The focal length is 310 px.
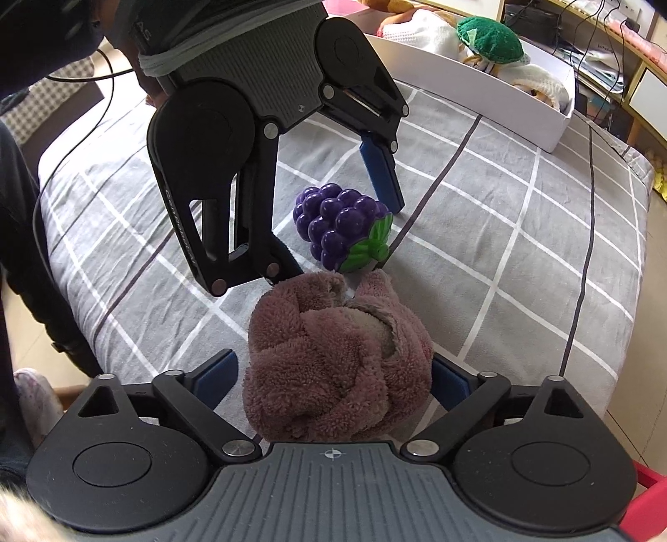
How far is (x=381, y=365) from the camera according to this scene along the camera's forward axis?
10.6cm

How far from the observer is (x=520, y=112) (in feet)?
0.69

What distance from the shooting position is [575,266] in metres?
0.17

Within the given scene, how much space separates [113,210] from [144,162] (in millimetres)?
63

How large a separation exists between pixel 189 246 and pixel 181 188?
0.073 feet

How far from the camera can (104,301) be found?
0.17m

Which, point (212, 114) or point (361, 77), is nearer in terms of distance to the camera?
point (212, 114)

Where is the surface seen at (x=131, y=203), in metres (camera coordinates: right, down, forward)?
(-0.173, -0.069, 0.211)

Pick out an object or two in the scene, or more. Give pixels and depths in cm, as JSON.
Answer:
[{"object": "plush toy", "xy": [338, 359], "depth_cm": 10.3}, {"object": "long white box", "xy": [478, 82], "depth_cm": 21.5}]

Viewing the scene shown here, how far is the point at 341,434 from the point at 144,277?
0.16 meters

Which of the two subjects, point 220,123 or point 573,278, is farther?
point 573,278

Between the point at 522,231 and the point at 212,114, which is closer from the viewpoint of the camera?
the point at 212,114

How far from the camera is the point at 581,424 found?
5.1 cm

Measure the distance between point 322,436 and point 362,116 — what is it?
0.14m

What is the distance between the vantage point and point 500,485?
0.04m

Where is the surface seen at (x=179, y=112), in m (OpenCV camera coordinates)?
(-0.052, -0.057, 0.081)

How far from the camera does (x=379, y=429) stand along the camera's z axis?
10.5cm

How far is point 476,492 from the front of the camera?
4.0 cm
